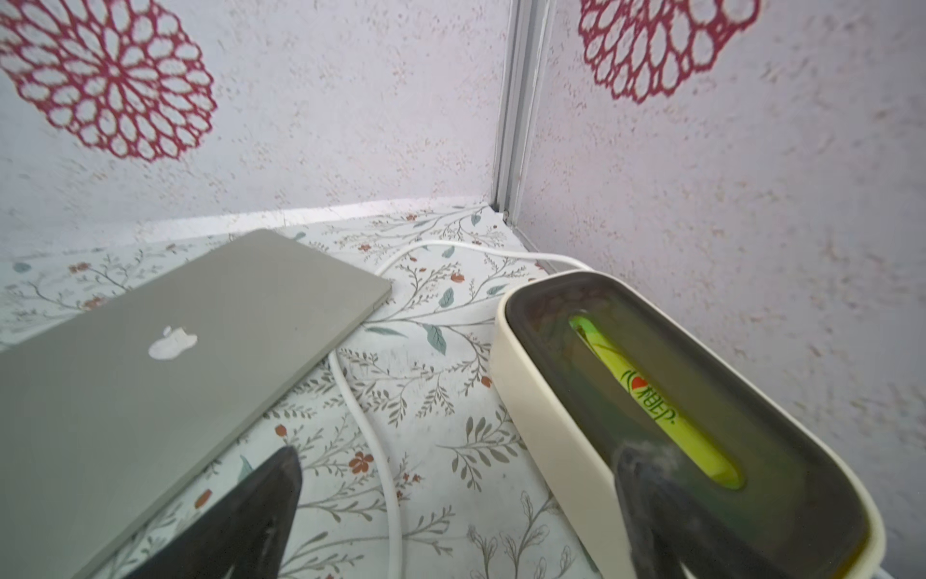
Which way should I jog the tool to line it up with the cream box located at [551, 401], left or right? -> right
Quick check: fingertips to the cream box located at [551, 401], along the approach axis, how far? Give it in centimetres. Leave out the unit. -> 7.1
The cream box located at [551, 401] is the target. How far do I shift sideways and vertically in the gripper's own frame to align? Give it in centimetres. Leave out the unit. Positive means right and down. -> (5.0, 4.7)
